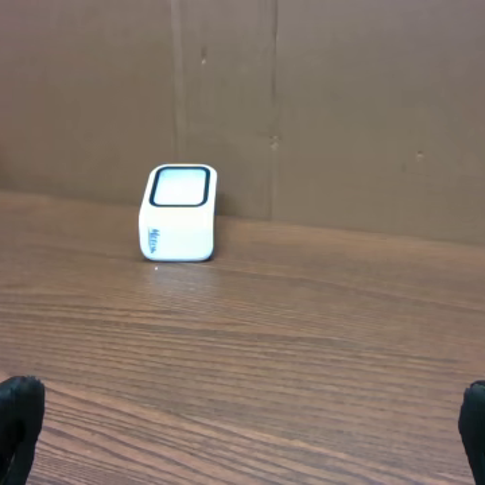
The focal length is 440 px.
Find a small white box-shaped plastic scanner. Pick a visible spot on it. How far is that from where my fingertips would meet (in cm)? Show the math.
Where the fingertips would meet: pixel (252, 401), depth ~ 9.5 cm
Small white box-shaped plastic scanner: pixel (178, 208), depth ~ 52.4 cm
Forward = object depth - fingertip depth = 52.4 - 9.5 = 42.9 cm
Right of the fingertips ~ -8.9 cm
Down from the fingertips ~ -7.4 cm
Straight-line distance = sqrt(forward**2 + right**2 + down**2) = sqrt(42.9**2 + (-8.9)**2 + (-7.4)**2) = 44.4 cm
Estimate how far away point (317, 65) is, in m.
0.553
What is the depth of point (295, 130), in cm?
59.5
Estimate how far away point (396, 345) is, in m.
0.394
